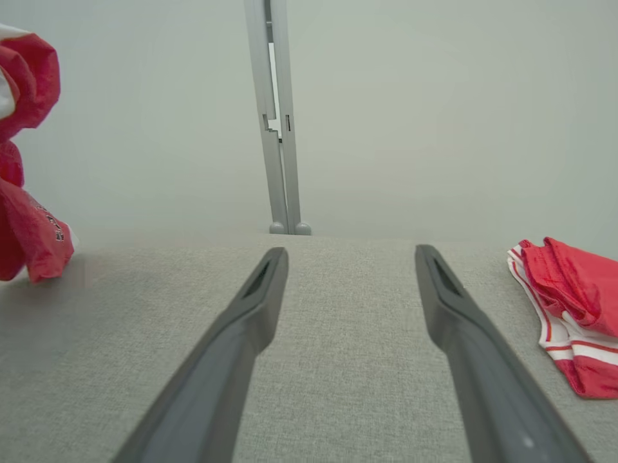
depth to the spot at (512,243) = 0.730m
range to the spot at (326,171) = 0.748m
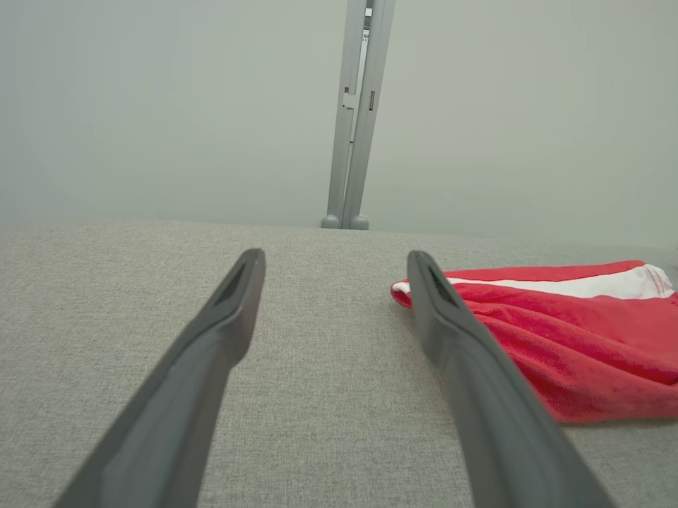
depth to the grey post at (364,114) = 0.657m
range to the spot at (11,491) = 0.157m
